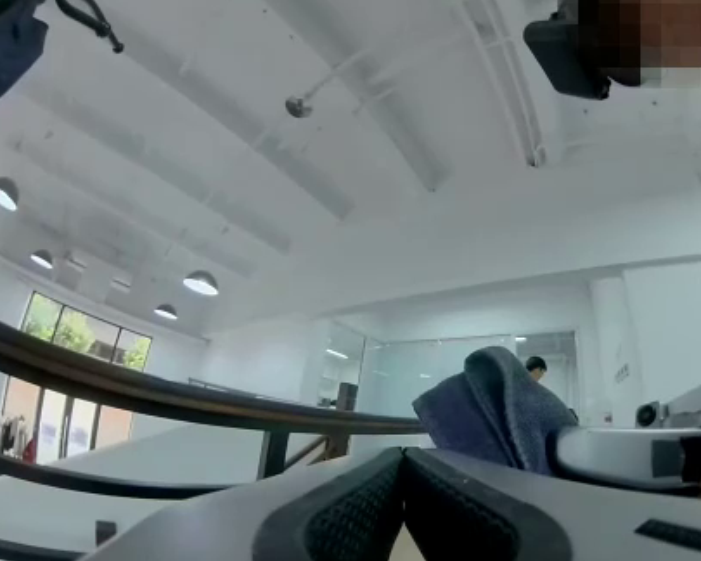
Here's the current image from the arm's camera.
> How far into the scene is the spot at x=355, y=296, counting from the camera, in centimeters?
364.0 cm
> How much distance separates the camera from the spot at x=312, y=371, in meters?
4.050 m
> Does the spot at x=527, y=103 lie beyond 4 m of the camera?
no
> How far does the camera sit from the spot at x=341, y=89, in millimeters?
2758 mm
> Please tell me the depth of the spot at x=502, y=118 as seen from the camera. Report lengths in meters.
2.529 m
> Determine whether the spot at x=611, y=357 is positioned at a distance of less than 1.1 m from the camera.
no
